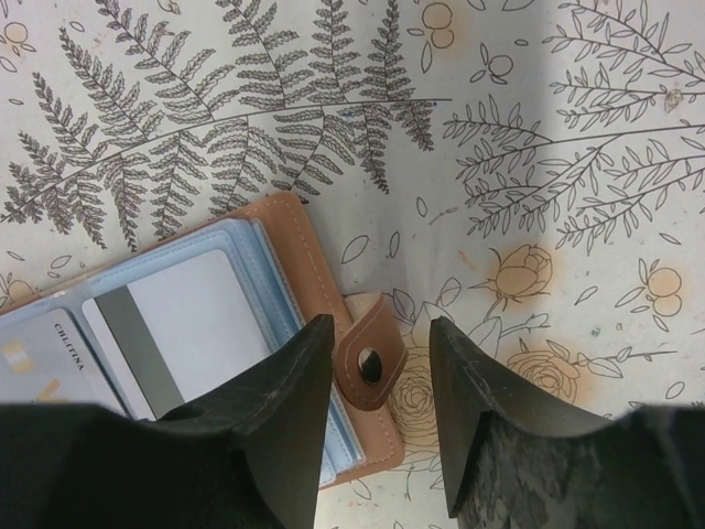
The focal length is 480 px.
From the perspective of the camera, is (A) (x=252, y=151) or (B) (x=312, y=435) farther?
(A) (x=252, y=151)

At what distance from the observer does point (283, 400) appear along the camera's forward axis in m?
0.08

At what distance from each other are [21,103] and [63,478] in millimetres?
182

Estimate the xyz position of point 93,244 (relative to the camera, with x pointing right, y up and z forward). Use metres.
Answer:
(-0.093, 0.007, 0.177)

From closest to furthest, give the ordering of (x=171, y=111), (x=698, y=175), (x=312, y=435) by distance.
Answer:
(x=312, y=435), (x=698, y=175), (x=171, y=111)

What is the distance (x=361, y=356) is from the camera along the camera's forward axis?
0.15 metres

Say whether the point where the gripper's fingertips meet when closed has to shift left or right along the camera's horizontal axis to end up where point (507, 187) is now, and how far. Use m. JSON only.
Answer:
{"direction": "right", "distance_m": 0.040}

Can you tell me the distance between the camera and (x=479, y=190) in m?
0.15

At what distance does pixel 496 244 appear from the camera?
15.2 centimetres

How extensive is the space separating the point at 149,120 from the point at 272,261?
63 millimetres

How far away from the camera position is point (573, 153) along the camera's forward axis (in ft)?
0.47

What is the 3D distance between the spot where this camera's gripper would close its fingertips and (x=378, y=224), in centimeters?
3.4

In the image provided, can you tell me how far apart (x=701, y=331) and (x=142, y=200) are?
0.631 ft

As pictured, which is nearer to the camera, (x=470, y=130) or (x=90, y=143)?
(x=470, y=130)

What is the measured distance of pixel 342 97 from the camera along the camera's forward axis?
0.15 meters

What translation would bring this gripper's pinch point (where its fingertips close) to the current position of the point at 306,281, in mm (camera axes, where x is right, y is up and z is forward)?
(-24, 14, 11)

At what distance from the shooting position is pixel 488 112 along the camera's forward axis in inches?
5.71

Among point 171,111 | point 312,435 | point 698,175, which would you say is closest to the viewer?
point 312,435

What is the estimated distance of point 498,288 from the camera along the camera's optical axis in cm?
15.5

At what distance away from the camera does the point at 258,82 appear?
0.16 meters

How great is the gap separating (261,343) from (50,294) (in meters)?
0.08

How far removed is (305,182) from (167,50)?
0.06 meters

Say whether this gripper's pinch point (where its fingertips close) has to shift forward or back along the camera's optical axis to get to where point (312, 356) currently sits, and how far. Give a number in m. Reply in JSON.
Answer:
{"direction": "back", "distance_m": 0.040}

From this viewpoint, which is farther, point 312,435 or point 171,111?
point 171,111

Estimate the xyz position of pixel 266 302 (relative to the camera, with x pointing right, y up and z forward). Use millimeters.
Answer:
(-28, -12, 158)

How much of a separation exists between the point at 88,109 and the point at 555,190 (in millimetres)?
157

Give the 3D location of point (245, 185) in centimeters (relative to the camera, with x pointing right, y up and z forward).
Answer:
(-3.6, 2.6, 16.3)
